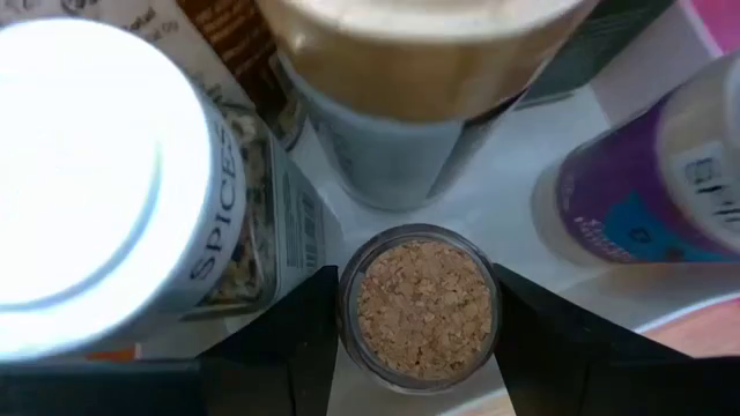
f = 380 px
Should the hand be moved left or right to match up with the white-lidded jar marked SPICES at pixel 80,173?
Left
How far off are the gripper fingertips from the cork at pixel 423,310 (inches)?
1.0 in
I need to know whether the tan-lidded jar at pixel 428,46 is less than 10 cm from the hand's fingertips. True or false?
True
